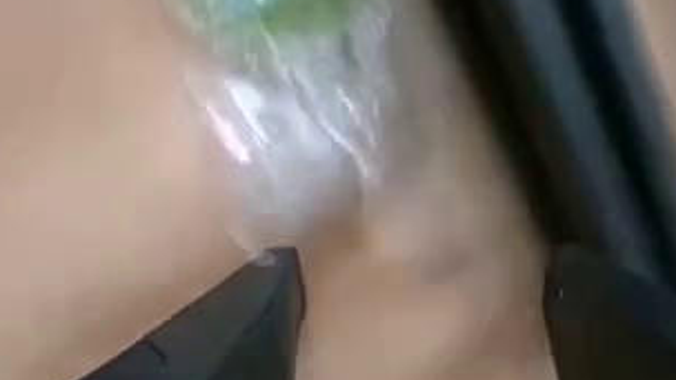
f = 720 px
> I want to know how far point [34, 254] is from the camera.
98 mm
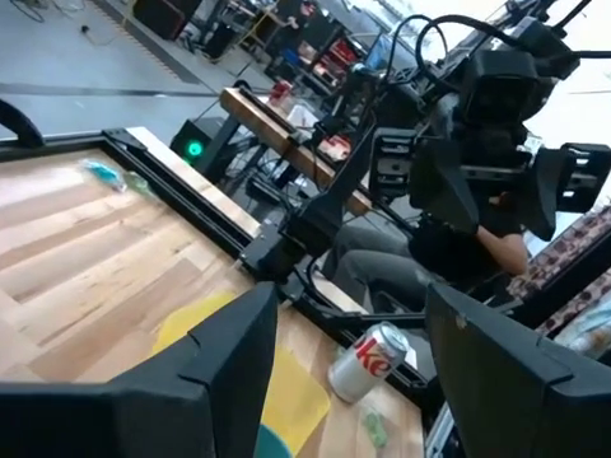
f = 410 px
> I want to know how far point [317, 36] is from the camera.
5052 mm
